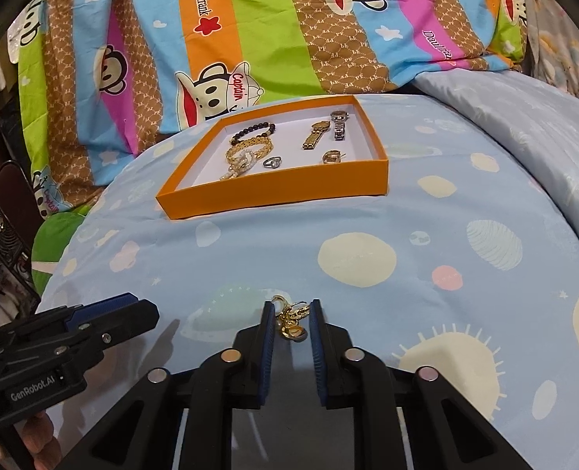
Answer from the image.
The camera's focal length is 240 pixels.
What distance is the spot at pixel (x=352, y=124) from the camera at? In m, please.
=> 0.286 meters
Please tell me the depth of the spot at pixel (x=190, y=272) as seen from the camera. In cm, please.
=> 17.3 centimeters
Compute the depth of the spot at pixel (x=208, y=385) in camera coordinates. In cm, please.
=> 6.0 centimeters
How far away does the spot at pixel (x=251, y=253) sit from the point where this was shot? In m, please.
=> 0.169 meters
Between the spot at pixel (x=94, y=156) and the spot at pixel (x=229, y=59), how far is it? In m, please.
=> 0.454 meters
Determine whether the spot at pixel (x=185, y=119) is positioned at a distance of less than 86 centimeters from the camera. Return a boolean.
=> true
